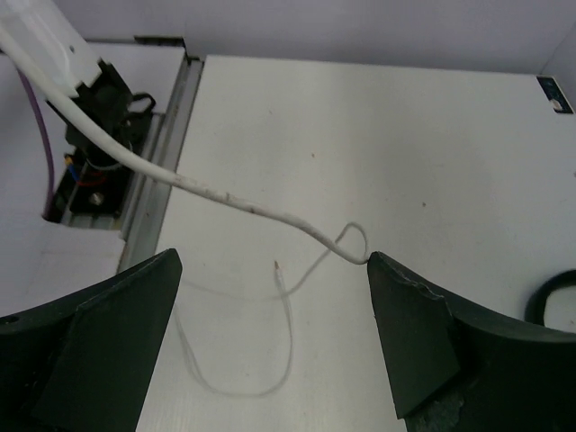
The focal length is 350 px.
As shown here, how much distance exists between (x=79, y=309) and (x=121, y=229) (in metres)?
0.432

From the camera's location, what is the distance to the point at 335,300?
0.439m

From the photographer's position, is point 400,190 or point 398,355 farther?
point 400,190

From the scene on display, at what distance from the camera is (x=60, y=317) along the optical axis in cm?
7.8

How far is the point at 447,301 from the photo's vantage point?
0.092 meters

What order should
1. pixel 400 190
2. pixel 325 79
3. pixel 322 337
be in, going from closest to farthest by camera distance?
pixel 322 337 < pixel 400 190 < pixel 325 79

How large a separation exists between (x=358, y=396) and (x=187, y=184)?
0.365 meters

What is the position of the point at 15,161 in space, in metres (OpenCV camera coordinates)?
(-0.416, -0.091, 0.532)

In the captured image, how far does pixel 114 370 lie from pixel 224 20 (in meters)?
0.717

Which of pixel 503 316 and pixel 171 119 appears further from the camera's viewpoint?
pixel 171 119

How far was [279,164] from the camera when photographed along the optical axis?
21.77 inches

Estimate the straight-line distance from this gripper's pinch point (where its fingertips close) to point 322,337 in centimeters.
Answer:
29.4

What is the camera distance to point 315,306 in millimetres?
433

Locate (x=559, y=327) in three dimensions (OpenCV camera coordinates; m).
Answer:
(0.336, 0.131, 0.431)

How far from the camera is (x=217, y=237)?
1.569ft

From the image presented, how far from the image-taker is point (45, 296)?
42.1 centimetres

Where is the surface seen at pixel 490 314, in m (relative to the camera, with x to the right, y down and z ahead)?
(0.049, 0.023, 0.084)

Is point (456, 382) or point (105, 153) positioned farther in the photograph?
point (105, 153)

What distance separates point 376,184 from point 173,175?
310 millimetres

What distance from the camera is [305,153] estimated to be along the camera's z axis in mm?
568

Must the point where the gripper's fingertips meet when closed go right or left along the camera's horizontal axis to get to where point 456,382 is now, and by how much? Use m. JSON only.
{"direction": "right", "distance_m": 0.042}

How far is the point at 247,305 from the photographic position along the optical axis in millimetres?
430

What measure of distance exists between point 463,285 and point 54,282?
1.699 feet

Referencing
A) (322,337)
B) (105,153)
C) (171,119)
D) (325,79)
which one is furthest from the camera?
(325,79)

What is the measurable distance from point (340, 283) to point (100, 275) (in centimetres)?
30.3

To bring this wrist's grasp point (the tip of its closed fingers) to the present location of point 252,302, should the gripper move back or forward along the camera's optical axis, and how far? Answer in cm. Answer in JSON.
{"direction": "forward", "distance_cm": 28.2}

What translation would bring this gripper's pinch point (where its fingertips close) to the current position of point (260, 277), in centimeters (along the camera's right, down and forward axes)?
(-2.9, 5.5, 30.1)
